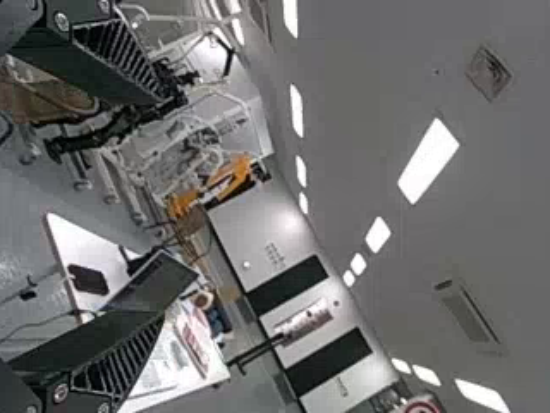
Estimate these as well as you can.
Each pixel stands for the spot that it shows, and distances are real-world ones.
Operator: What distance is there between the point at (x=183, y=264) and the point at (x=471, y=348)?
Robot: Approx. 4.12 m
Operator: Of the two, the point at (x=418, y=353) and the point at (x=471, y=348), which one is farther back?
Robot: The point at (x=418, y=353)
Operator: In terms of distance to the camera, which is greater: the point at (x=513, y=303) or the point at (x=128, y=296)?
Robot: The point at (x=513, y=303)
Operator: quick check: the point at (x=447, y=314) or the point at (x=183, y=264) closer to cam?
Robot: The point at (x=183, y=264)
